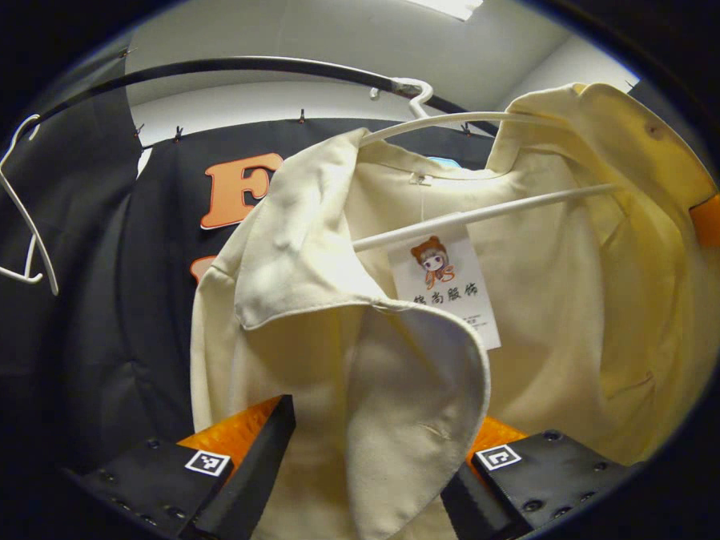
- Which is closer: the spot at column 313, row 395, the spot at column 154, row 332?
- the spot at column 313, row 395
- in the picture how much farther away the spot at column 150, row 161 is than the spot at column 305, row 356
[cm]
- 60.7 centimetres
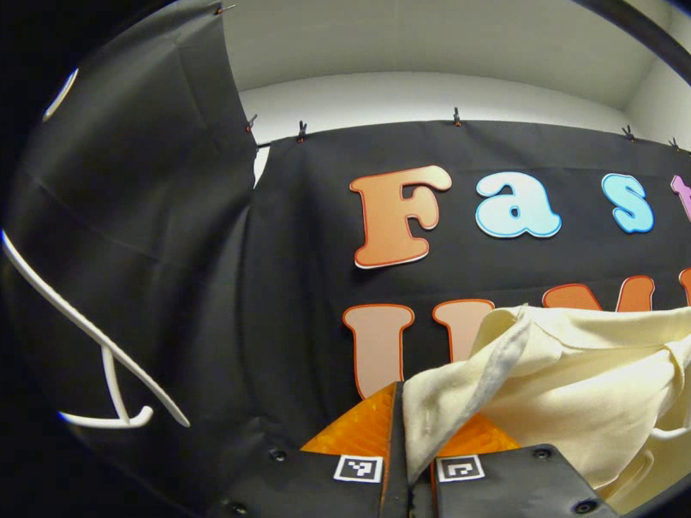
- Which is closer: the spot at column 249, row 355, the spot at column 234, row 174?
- the spot at column 249, row 355
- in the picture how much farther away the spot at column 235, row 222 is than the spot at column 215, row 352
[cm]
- 24.7 centimetres
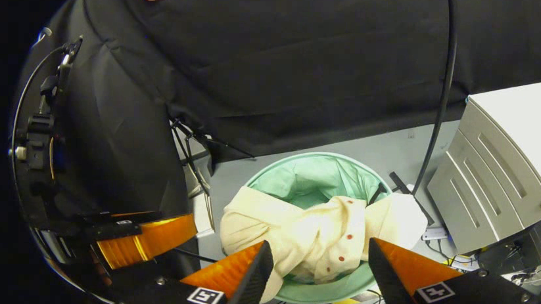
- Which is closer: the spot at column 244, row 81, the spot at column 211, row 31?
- the spot at column 211, row 31
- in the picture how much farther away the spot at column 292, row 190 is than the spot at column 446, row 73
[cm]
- 25.3 centimetres
